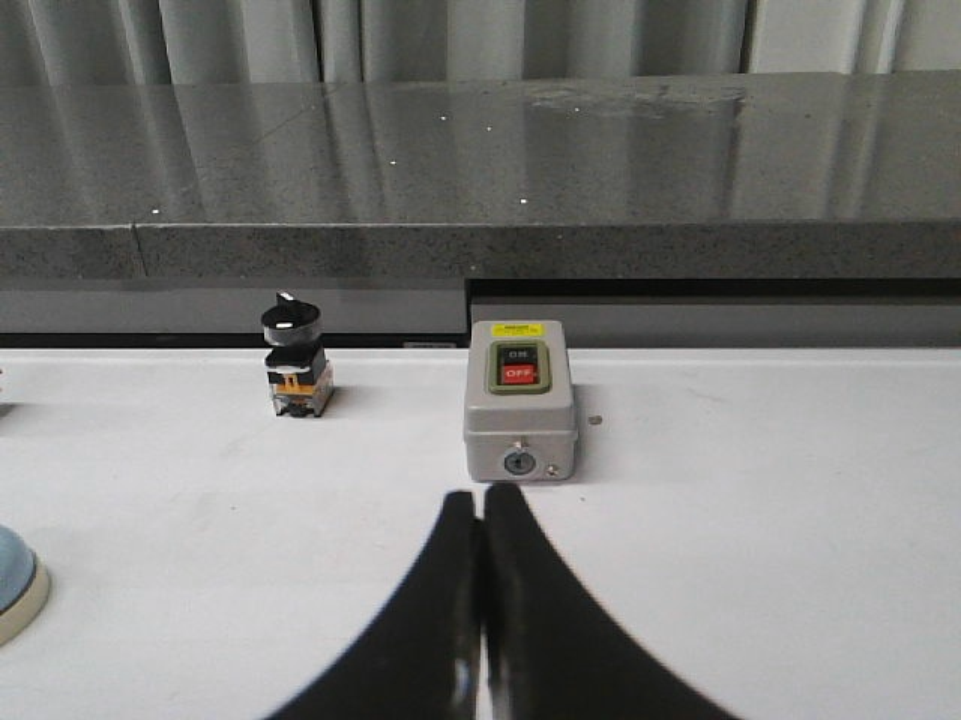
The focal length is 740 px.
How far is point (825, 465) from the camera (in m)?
0.41
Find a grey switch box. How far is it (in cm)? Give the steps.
Position in the image: (518, 401)
Endpoints: (466, 401), (572, 401)
Span in the image = 572 - 466 = 106 px
Physical span ≈ 5.5 cm
Depth = focal length * physical span / span in the image = 740 * 5.5 / 106 = 38.4 cm
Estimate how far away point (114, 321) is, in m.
0.55
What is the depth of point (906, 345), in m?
0.52
